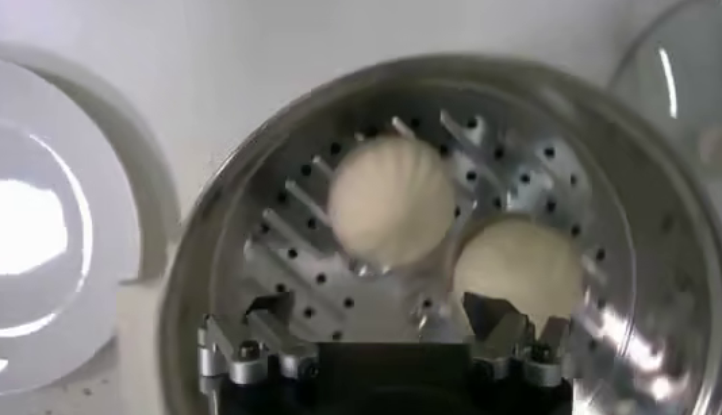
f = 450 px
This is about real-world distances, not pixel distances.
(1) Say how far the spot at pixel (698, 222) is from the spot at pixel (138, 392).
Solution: 0.315 meters
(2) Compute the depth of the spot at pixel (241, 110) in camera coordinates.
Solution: 0.418 meters
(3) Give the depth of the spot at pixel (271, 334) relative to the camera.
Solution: 0.162 meters
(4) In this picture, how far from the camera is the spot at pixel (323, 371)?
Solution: 0.152 meters
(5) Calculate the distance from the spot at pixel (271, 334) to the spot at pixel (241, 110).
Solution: 0.301 meters
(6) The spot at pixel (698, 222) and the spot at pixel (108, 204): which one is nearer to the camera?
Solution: the spot at pixel (698, 222)
